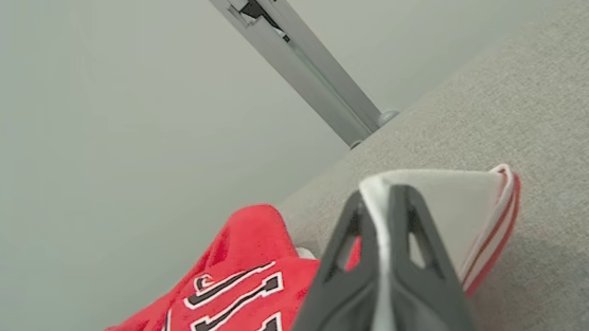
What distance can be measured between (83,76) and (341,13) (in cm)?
36.5

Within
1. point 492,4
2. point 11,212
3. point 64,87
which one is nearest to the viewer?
point 492,4

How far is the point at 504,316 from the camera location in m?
0.221

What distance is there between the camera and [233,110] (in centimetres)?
77.4

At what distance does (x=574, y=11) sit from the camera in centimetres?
36.7

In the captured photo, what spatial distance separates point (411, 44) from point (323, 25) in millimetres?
127

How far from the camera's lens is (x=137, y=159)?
0.817 metres

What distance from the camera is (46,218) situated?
0.873 meters

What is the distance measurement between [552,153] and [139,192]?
69.3cm

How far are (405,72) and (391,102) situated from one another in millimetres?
50

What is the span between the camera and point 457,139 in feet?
1.137

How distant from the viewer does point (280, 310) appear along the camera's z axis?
0.268 m

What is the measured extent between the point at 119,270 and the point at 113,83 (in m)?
0.335

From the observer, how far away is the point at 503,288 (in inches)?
9.09

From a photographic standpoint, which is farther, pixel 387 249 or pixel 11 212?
pixel 11 212

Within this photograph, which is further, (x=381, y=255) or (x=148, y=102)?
(x=148, y=102)

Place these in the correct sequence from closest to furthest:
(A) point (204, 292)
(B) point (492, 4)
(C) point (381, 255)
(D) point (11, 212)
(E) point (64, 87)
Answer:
(C) point (381, 255)
(A) point (204, 292)
(B) point (492, 4)
(E) point (64, 87)
(D) point (11, 212)

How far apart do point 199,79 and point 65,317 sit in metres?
0.520

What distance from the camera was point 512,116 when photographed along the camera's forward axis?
31.8cm

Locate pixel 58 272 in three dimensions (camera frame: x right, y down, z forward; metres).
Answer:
(-0.388, 0.179, 0.927)

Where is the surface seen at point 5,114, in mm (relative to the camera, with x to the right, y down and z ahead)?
(-402, -71, 789)

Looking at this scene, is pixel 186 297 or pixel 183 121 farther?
pixel 183 121

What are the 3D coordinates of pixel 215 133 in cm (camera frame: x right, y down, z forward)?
(-11.4, -4.6, 79.4)
